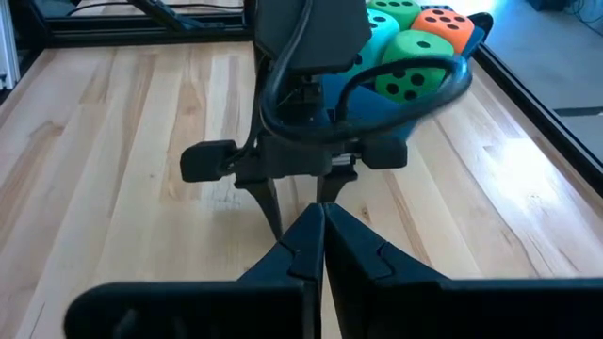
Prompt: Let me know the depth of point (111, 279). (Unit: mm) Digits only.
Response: 269

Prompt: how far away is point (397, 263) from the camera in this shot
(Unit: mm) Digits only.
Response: 66

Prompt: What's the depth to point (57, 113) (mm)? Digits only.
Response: 405

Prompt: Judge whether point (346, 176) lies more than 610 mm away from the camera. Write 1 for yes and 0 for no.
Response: 0

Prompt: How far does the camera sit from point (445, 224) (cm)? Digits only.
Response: 31.8

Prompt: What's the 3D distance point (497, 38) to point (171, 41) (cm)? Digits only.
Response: 264.2

